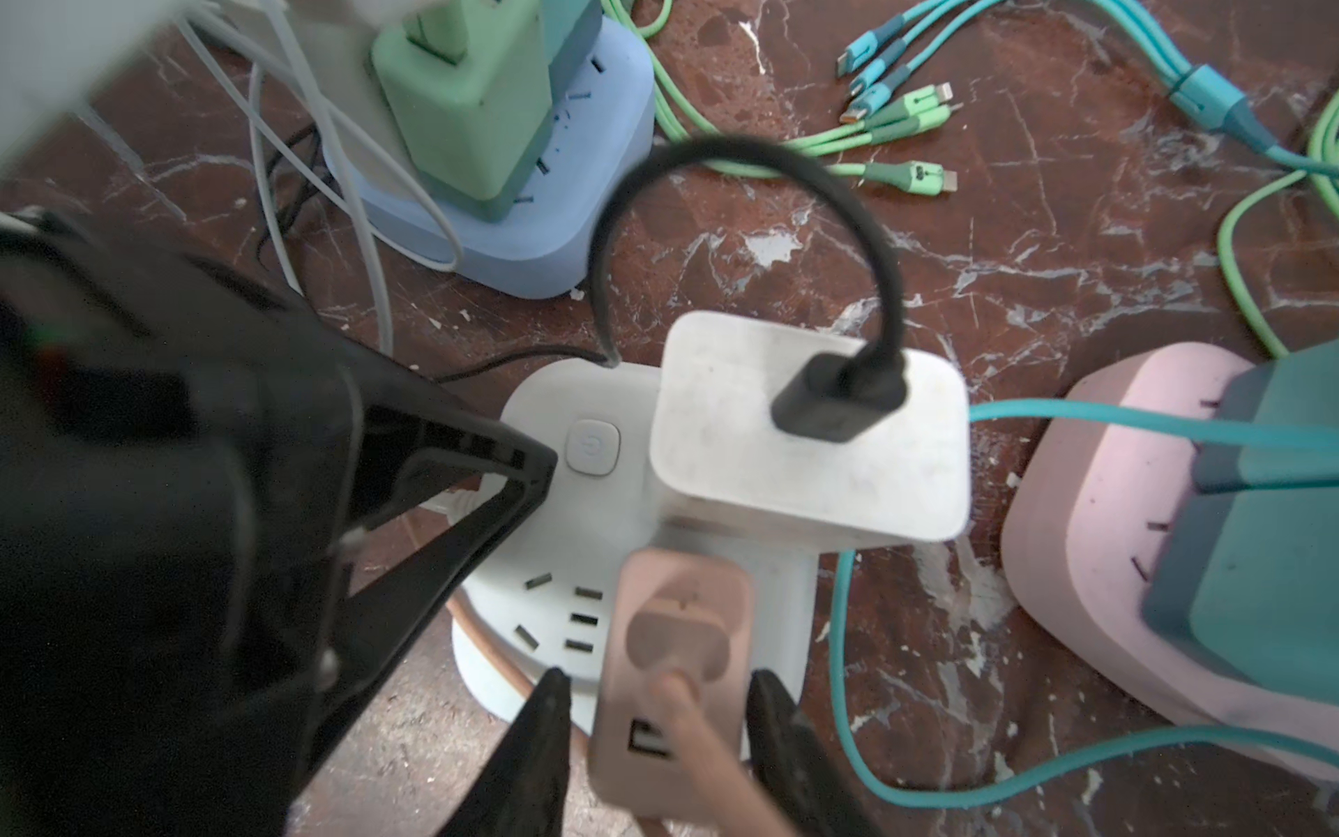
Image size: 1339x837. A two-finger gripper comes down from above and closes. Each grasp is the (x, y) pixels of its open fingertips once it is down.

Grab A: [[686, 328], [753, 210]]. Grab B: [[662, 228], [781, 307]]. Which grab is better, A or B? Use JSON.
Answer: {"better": "A", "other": "too_narrow"}

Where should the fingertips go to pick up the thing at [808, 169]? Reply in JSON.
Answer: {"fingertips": [[568, 131], [900, 504]]}

